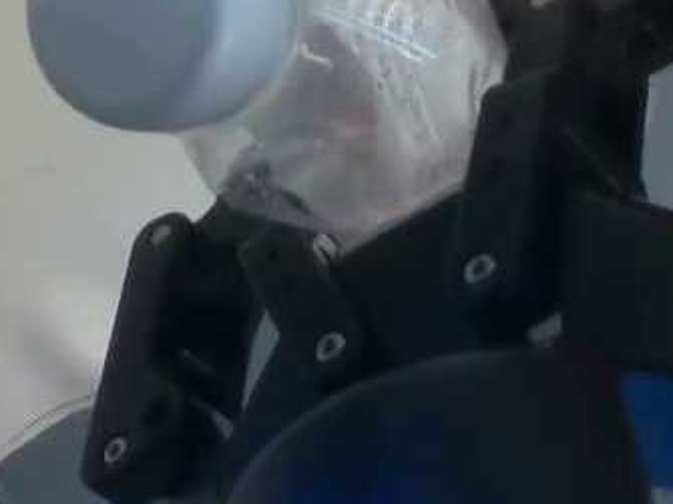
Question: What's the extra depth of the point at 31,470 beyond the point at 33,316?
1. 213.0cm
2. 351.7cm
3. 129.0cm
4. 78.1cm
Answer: 4

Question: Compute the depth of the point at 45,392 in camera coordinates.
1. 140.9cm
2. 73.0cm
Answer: 2

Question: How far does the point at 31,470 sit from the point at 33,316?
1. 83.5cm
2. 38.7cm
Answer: 1

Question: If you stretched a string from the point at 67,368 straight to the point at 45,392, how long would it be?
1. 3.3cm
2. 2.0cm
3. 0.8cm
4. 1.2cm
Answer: 1

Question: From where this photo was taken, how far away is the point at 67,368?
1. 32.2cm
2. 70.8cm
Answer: 2

